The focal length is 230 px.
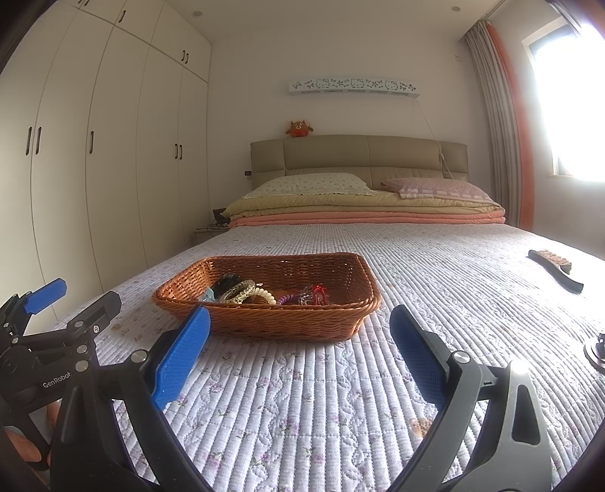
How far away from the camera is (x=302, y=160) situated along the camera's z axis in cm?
173.7

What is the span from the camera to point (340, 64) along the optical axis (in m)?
1.634

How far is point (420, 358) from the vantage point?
0.252ft

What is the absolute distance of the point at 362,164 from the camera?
66.19 inches

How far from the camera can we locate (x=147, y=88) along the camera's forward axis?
41.31 inches

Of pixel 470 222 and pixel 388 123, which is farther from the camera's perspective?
pixel 388 123

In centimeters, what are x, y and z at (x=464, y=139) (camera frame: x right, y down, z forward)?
(153.3, -100.4, 161.9)

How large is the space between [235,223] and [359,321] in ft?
3.742

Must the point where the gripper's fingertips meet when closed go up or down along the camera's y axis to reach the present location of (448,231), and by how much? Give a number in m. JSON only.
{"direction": "up", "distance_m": 0.103}

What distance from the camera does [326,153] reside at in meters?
1.704

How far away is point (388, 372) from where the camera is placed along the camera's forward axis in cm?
20.0

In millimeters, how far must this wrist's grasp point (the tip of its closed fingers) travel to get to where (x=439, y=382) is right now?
84

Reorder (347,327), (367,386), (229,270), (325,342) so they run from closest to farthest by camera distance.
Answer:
(367,386) < (347,327) < (325,342) < (229,270)

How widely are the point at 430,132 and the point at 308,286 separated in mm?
2026

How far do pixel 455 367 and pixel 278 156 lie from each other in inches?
73.55

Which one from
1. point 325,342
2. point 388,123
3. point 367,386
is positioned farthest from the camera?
point 388,123

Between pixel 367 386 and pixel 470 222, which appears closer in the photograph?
pixel 367 386

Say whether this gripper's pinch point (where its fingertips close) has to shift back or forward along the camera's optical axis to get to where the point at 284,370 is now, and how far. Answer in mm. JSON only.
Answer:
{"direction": "forward", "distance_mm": 87}

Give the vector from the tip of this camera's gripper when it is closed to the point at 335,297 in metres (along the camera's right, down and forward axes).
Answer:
(0.052, 0.044, 0.228)

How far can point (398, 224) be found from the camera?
109.7 centimetres

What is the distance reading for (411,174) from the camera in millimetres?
1618

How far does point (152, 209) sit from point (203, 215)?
69.7 cm

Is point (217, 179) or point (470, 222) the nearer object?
point (470, 222)

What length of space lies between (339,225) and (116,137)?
1370mm

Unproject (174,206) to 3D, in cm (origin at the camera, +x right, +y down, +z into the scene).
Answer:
(-96.3, -30.5, 156.9)

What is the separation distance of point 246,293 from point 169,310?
104 millimetres

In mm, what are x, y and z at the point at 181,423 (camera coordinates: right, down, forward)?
(-103, 153, 137)
